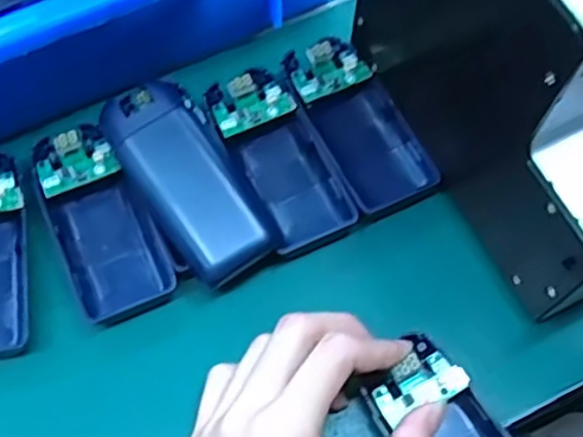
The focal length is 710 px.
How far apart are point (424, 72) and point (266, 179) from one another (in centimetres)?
9.9

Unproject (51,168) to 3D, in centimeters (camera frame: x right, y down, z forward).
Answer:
(-11.9, -2.4, 35.2)

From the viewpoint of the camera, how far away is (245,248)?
33.1 cm

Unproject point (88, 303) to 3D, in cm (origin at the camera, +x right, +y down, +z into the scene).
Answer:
(-9.4, 4.0, 32.4)

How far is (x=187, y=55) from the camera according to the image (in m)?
0.394

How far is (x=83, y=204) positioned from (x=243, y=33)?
5.17 inches

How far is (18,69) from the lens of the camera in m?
0.376

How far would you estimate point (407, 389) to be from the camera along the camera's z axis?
304mm

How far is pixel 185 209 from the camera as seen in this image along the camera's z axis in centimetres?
33.4

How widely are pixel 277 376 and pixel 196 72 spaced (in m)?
0.190

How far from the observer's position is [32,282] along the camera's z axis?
33.5 cm

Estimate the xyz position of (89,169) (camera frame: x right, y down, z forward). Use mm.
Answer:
(-100, -24, 350)

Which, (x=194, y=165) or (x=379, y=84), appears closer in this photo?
(x=194, y=165)

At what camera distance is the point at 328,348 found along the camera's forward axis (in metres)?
0.276

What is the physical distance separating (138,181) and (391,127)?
0.439 ft

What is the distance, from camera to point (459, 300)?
0.369 metres

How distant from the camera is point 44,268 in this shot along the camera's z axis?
0.337 m

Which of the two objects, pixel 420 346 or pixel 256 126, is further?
pixel 256 126

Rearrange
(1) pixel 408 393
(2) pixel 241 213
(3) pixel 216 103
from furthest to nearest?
(3) pixel 216 103 → (2) pixel 241 213 → (1) pixel 408 393

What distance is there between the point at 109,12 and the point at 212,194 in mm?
94

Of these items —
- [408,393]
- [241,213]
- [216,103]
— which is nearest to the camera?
[408,393]

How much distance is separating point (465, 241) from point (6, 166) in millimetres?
234
